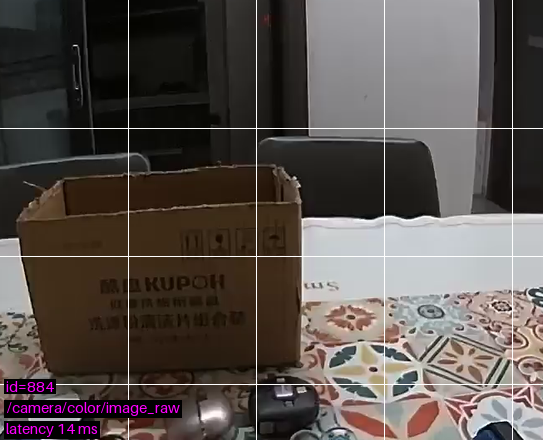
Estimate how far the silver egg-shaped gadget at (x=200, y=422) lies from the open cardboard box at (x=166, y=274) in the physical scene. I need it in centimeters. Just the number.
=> 12.3
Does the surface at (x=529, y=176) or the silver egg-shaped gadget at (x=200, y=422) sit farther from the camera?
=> surface at (x=529, y=176)
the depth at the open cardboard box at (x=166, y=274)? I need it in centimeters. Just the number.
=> 39.2
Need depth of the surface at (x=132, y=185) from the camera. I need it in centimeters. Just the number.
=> 50.8
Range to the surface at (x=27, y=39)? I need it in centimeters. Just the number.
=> 155.4
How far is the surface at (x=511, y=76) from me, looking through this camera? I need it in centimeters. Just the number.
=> 338.8
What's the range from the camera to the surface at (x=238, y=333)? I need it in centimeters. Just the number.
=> 41.7
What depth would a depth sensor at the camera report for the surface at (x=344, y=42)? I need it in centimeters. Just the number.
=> 153.4
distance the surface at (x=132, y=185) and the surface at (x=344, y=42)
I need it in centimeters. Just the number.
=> 121.1
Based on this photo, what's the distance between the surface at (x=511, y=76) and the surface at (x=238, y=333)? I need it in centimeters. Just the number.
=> 366.3
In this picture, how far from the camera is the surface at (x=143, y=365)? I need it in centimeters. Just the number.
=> 41.6
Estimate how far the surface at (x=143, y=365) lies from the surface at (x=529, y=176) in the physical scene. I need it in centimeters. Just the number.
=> 342.5
